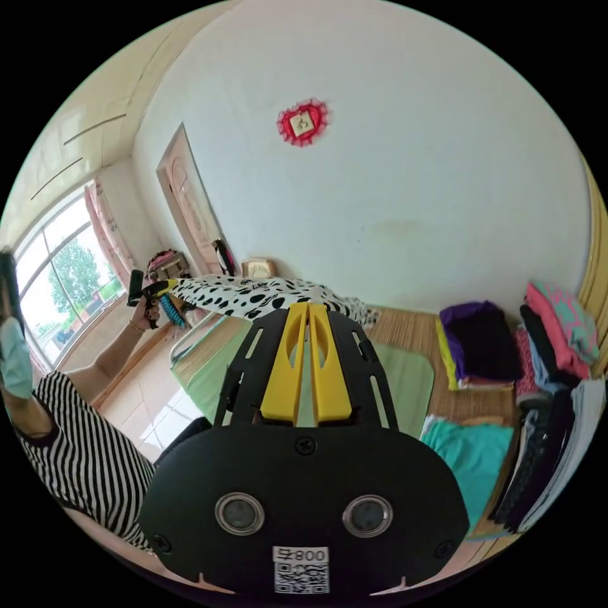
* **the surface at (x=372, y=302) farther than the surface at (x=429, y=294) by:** 24 cm.
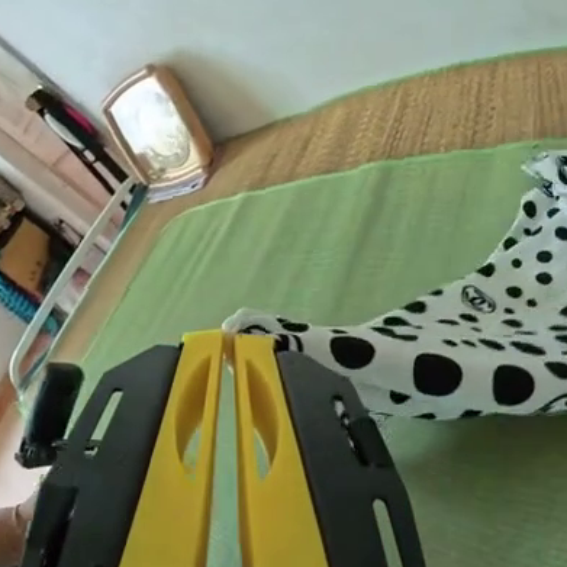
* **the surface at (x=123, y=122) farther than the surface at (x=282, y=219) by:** 41 cm.
